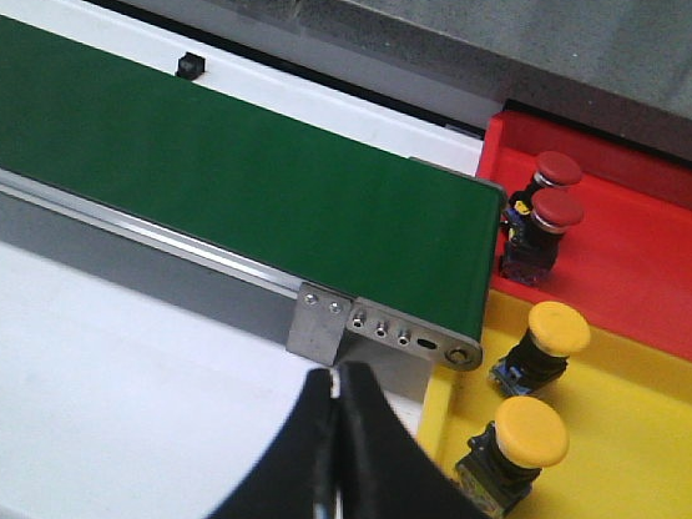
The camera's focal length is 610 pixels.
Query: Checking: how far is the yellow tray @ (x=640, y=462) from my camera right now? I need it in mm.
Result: 402 mm
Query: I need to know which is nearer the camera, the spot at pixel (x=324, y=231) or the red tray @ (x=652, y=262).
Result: the spot at pixel (x=324, y=231)
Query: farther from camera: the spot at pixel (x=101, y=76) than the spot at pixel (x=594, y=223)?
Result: no
